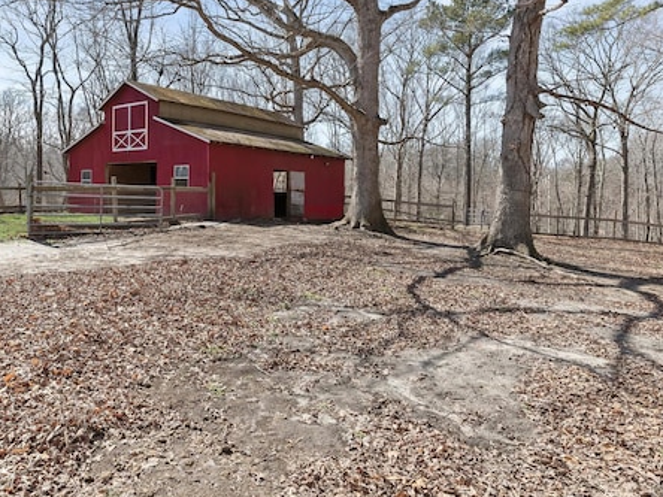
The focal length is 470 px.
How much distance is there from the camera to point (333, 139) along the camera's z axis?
145 ft

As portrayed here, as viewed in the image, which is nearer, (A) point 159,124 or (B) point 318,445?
(B) point 318,445

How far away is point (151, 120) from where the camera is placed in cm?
1705

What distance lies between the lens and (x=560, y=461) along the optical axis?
10.1 feet

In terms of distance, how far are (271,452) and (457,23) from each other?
25.5m

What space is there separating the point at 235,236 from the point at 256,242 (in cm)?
108

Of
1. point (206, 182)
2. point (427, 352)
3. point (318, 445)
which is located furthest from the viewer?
point (206, 182)

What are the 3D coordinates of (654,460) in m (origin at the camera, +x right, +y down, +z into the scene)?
(1.87, 1.23, 3.13)

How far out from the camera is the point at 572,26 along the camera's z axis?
19.6 meters

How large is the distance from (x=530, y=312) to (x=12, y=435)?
558cm

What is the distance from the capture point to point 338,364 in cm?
429

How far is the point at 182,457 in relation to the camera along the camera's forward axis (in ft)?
9.26

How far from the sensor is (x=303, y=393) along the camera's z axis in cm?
373

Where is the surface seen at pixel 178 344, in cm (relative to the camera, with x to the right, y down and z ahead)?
(-148, 91, 447)

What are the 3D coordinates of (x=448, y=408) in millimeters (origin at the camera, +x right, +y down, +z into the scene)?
(826, 1145, 3659)

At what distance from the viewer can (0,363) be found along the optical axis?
12.2ft

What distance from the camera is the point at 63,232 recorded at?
451 inches

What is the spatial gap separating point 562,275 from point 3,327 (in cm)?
838

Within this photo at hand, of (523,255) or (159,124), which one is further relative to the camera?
(159,124)

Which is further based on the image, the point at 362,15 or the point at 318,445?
the point at 362,15

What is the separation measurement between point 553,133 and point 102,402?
125 ft

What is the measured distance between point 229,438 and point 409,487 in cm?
112

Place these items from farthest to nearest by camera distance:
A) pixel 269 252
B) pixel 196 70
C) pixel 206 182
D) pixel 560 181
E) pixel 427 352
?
pixel 560 181, pixel 196 70, pixel 206 182, pixel 269 252, pixel 427 352
